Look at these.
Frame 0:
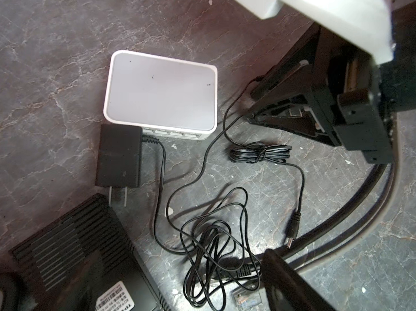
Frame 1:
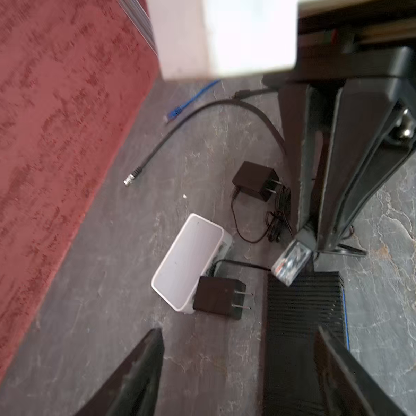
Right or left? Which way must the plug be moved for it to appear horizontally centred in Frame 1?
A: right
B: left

B: left

